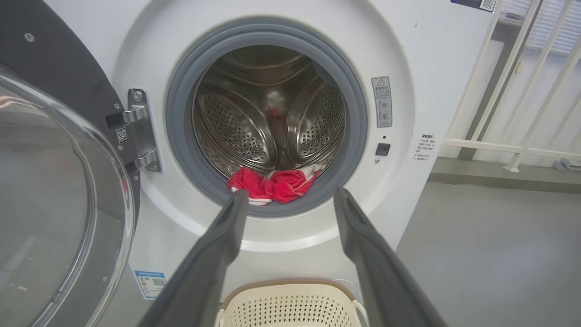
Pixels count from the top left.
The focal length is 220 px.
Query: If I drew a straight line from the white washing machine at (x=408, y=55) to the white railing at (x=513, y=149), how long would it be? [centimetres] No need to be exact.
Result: 156cm
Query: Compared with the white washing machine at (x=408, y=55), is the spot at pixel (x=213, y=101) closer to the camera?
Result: No
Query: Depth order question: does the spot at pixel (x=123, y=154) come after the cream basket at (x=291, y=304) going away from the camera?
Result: No
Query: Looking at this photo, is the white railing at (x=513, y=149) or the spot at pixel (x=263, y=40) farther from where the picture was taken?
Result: The white railing at (x=513, y=149)
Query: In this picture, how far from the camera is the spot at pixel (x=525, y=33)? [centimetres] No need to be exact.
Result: 102cm
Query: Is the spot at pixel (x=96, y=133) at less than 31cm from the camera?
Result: Yes
